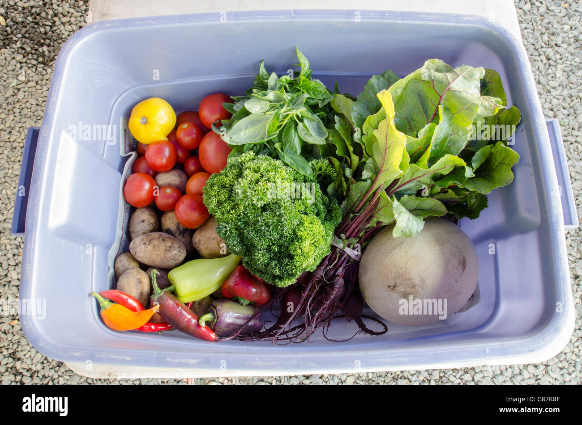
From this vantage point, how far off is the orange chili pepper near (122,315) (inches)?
27.3 in
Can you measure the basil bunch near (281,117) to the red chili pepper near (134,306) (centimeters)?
33.2 cm
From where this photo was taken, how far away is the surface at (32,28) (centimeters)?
98.4 cm
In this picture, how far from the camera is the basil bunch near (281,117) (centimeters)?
65.5 cm
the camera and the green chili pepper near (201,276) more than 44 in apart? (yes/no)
no
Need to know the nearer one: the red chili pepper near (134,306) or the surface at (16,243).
the red chili pepper near (134,306)
